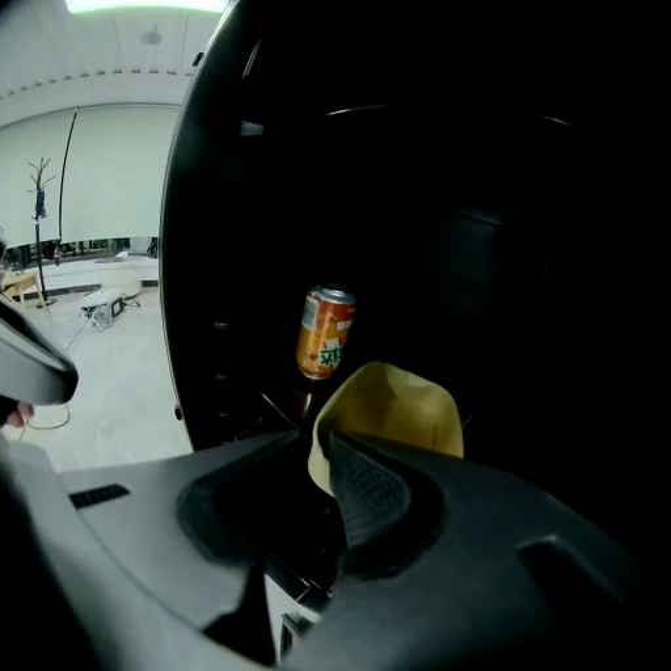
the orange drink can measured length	11.6 cm
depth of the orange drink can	22.2 cm
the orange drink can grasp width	5.5 cm
